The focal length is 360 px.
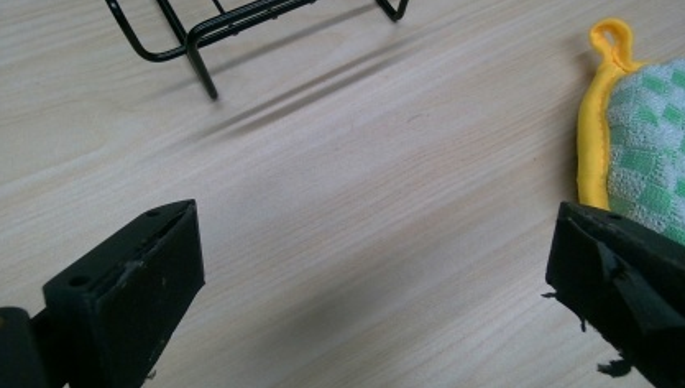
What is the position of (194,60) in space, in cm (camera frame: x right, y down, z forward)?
(-5.9, -5.4, 14.2)

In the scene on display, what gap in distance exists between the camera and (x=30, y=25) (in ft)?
0.577

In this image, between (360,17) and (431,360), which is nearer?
(431,360)

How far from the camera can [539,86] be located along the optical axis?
19.1 centimetres

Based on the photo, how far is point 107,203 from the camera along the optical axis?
0.152 m

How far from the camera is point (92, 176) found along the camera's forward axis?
0.156 metres

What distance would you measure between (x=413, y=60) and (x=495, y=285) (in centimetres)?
12.0

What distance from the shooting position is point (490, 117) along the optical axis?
182 millimetres

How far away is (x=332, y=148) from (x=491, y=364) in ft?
0.378

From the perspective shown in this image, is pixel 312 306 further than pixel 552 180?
No

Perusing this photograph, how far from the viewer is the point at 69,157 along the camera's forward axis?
0.516ft

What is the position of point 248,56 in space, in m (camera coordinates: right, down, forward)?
(-0.048, -0.070, 0.182)

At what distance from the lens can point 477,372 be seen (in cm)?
14.4

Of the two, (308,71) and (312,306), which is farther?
(308,71)

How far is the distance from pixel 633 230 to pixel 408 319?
9.5cm

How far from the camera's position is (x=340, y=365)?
0.462ft

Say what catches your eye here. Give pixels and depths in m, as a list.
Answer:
- pot holder [641,137]: 0.148 m

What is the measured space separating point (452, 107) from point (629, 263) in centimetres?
12.8
